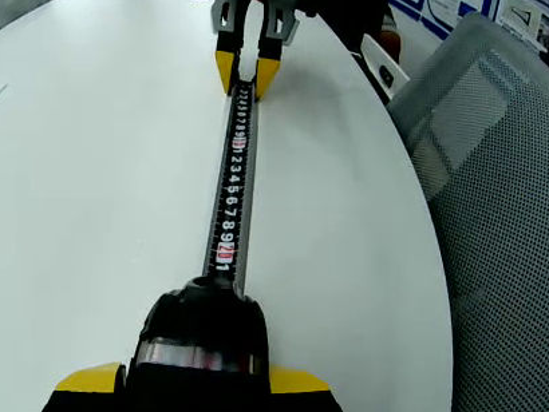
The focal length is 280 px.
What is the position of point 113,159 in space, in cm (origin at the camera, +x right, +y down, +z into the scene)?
(-13.4, -4.2, 21.2)

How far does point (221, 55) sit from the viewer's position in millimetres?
259

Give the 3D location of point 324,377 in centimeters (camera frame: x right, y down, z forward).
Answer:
(3.5, 9.9, 14.6)

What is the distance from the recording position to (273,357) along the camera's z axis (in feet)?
0.485

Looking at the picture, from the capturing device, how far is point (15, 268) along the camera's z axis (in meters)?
0.138

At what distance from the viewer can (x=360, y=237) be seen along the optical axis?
20.9 centimetres

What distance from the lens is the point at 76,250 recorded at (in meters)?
0.158

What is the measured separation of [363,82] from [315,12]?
149 mm

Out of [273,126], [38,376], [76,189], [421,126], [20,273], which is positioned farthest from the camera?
[421,126]

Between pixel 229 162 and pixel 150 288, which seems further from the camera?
pixel 229 162

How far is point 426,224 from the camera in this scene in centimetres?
23.3

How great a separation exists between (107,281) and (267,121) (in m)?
0.202

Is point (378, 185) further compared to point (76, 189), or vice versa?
point (378, 185)

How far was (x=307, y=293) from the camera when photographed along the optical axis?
0.575ft

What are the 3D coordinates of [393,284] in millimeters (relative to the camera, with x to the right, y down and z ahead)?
(89, 54, 191)

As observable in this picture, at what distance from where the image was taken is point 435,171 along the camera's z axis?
0.933 ft

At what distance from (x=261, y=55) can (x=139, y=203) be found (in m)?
0.185

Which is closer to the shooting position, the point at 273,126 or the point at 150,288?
the point at 150,288

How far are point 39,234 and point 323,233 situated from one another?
0.212m

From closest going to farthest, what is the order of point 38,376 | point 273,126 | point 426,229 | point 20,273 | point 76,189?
1. point 38,376
2. point 20,273
3. point 76,189
4. point 426,229
5. point 273,126

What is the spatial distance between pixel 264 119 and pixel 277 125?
0.014 m

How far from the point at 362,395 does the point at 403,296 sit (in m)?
0.076

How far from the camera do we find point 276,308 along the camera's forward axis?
6.53 inches
